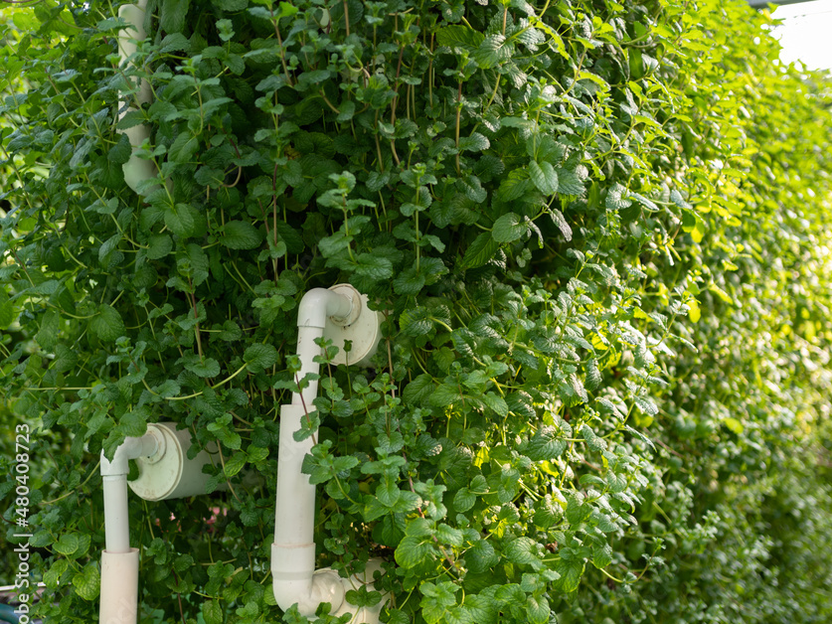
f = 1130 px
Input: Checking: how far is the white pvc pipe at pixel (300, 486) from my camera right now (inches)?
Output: 50.7
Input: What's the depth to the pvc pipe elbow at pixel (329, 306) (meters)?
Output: 1.290
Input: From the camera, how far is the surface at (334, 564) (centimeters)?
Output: 130.7
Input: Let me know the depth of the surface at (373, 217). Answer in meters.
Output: 1.335
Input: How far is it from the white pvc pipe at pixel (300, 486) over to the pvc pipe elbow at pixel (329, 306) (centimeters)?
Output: 20.8
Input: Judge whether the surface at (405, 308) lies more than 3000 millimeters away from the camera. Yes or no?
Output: no
